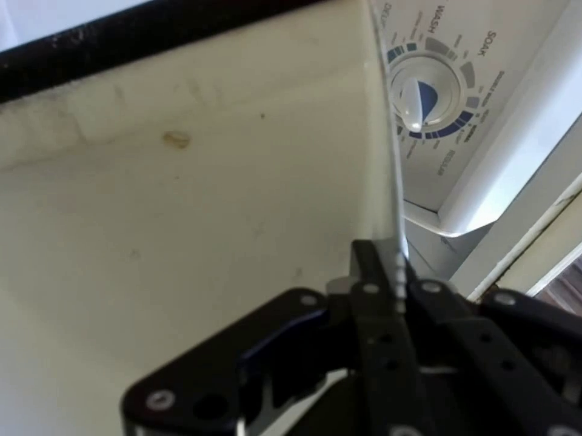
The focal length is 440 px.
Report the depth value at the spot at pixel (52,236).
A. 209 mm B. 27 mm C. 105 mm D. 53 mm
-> A
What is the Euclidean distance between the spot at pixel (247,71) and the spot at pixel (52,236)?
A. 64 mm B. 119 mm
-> B
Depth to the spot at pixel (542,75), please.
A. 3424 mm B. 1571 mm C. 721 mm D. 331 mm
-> D
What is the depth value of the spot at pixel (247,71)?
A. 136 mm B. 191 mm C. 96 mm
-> B
